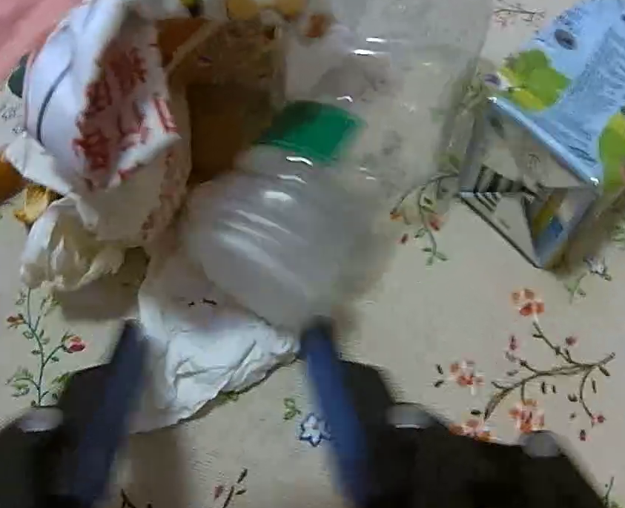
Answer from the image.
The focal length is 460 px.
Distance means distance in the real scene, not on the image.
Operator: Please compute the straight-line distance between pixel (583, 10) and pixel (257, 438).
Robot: 21.2 centimetres
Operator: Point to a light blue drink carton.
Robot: (587, 124)
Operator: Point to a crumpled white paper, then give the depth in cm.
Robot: (216, 346), 12.2 centimetres
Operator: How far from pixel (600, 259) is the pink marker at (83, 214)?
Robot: no pink marker in this image
